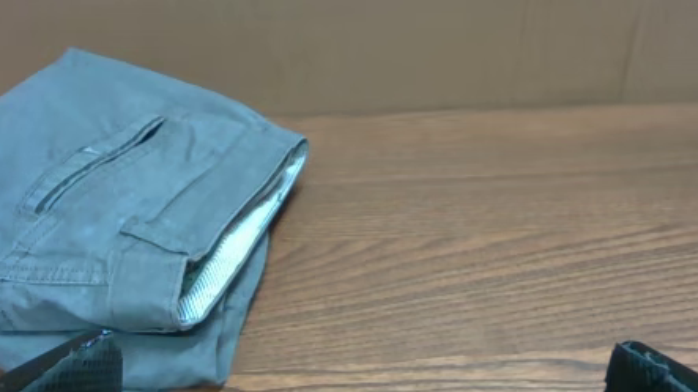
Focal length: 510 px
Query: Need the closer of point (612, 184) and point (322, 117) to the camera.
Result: Point (612, 184).
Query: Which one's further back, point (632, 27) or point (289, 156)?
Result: Point (632, 27).
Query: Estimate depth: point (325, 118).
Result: Around 60.5 cm.
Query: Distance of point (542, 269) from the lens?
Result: Around 36.8 cm.
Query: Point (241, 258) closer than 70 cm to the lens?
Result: Yep.
